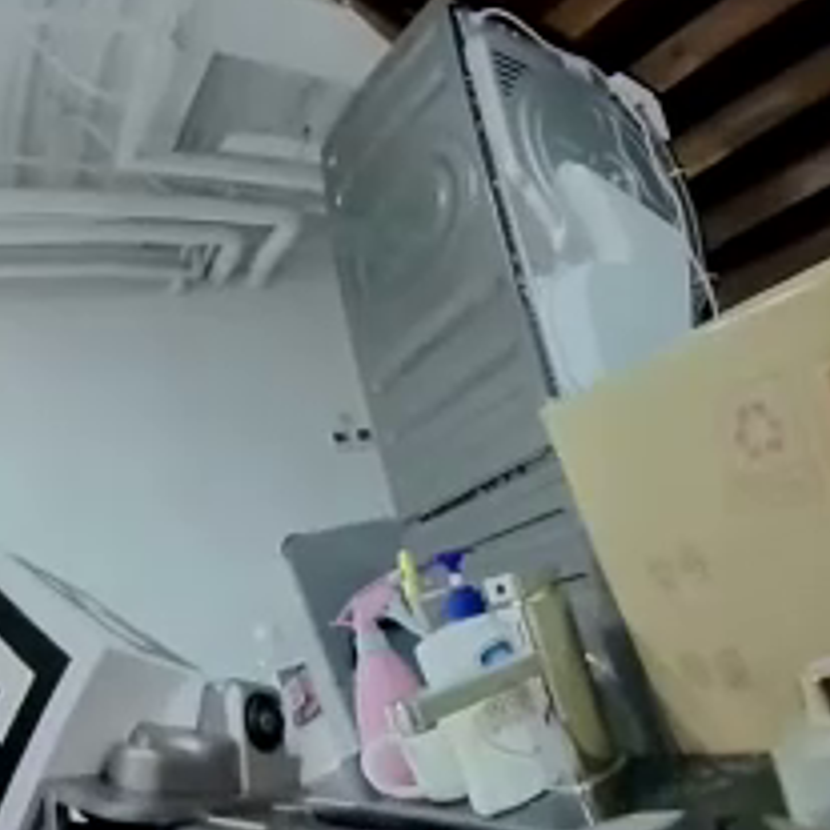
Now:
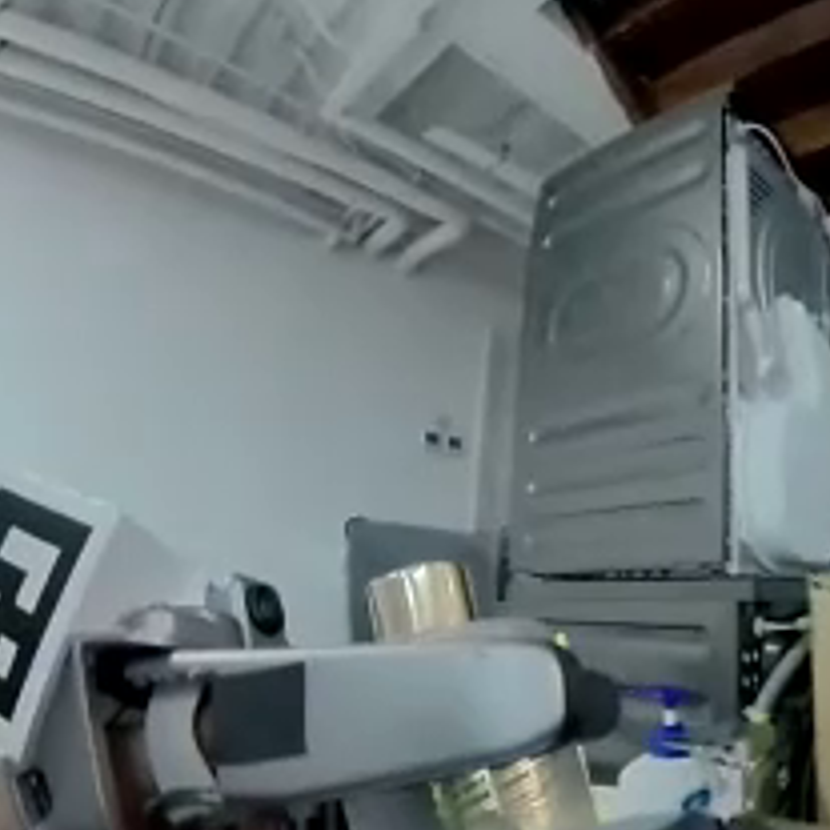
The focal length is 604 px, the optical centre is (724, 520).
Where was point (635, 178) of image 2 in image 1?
[393, 105]
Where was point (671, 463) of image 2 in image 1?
[489, 362]
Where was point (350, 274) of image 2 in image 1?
[205, 310]
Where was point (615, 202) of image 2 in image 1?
[382, 135]
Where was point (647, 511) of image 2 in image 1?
[485, 417]
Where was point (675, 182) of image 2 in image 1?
[425, 93]
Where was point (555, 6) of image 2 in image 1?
out of view
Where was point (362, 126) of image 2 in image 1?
[163, 163]
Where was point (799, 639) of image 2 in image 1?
hidden
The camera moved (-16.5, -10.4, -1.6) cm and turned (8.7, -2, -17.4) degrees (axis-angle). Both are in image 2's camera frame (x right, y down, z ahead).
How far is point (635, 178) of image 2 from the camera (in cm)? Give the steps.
Same point in image 1: (393, 105)
Lens distortion: too large to triangulate
Estimated depth ≈ 99.6 cm
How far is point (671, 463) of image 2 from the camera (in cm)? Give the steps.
Same point in image 1: (489, 362)
Lens distortion: too large to triangulate
Estimated depth ≈ 88.8 cm
